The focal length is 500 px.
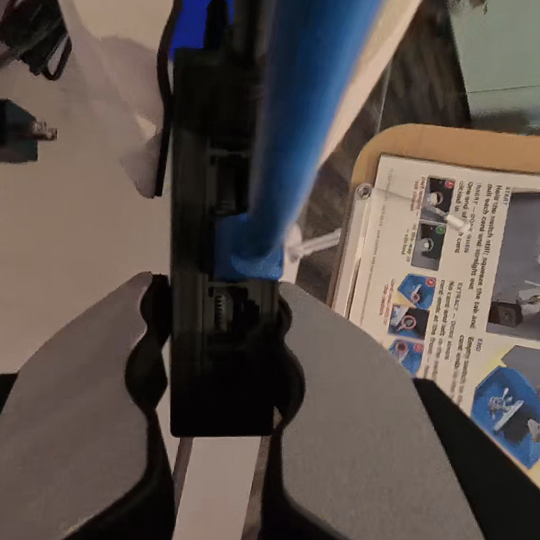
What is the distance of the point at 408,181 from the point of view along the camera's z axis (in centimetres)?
47.0

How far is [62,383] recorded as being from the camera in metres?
0.09

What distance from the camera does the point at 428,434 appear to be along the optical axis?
0.269 ft

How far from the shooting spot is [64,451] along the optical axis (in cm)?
7.1

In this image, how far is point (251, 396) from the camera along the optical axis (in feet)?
0.36

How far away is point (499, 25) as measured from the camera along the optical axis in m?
4.28

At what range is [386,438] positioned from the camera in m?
0.08

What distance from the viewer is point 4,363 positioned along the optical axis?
30.8 cm
